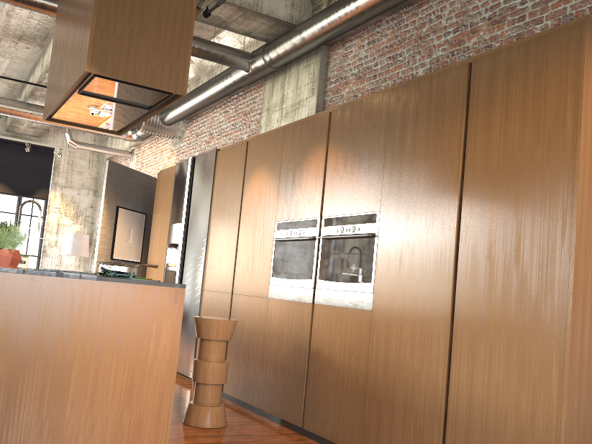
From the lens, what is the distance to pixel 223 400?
279 inches

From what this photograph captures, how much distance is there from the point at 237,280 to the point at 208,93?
13.1 feet

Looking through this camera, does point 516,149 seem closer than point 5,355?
No

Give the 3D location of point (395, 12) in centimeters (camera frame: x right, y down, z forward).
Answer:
(106, -224, 688)

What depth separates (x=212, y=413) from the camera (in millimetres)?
5673

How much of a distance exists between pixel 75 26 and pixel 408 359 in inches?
131

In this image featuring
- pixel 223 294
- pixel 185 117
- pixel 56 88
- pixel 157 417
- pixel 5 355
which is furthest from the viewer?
pixel 185 117

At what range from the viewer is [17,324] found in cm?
362

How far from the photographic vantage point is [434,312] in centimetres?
445

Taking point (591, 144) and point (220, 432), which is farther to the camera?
point (220, 432)

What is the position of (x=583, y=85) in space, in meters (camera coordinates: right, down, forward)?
(1.64, -0.78, 3.67)

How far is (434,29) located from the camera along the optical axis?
20.6ft

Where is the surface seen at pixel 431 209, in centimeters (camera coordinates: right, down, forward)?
(98, -9, 462)

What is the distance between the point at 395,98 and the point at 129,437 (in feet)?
10.5

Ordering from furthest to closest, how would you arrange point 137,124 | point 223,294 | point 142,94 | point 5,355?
point 223,294 > point 137,124 > point 142,94 > point 5,355

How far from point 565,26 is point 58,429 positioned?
12.6ft

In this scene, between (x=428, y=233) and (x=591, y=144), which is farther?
(x=428, y=233)

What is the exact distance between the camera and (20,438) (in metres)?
3.60

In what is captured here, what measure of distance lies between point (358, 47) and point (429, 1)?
1184 mm

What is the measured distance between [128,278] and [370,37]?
14.1 ft

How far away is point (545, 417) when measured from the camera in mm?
3568

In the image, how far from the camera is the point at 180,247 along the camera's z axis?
29.2 ft

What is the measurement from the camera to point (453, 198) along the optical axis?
4.44 meters
